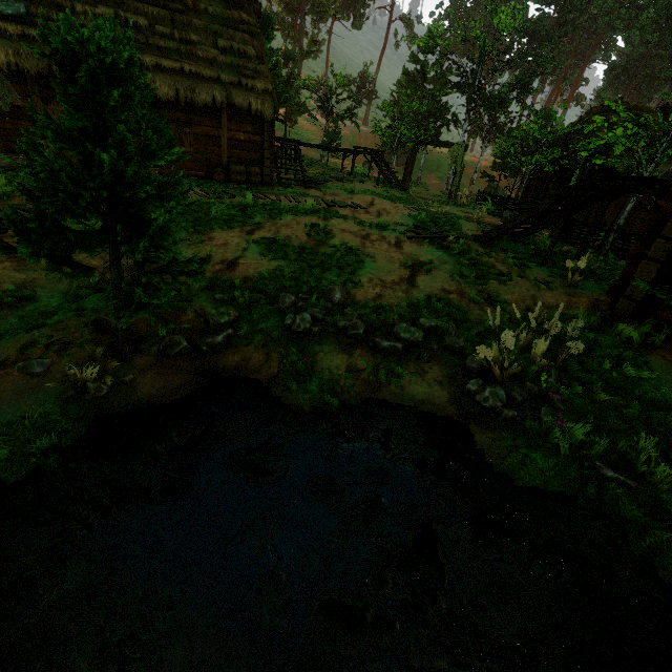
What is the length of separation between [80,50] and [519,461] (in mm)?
6402

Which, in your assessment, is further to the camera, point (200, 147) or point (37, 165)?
point (200, 147)

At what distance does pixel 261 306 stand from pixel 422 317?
317 centimetres

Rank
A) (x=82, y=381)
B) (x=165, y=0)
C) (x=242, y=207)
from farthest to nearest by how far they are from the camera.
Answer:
(x=165, y=0) > (x=242, y=207) > (x=82, y=381)

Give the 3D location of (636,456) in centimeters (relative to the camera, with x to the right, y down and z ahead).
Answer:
(375, 150, 419)

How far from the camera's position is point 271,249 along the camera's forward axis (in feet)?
28.0

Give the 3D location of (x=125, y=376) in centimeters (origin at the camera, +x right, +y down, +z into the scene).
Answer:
(-280, 54, 446)

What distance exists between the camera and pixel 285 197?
14.4m

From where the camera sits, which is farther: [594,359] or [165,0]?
[165,0]

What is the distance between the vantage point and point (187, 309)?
587 centimetres

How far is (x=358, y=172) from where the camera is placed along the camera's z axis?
1021 inches

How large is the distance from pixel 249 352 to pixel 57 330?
2.74m

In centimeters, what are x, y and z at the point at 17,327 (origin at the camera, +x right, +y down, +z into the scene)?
(-474, -13, 500)

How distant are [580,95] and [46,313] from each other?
8142 centimetres

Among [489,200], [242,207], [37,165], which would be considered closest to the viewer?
[37,165]

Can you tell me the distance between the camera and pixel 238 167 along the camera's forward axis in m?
15.0

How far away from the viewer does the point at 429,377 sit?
224 inches

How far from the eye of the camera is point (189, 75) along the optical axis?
13.8 metres

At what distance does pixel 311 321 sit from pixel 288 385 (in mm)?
1344

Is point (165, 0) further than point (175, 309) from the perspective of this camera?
Yes

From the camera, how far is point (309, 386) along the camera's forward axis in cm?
515

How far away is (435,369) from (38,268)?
769cm

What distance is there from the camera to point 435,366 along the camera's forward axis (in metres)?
5.91
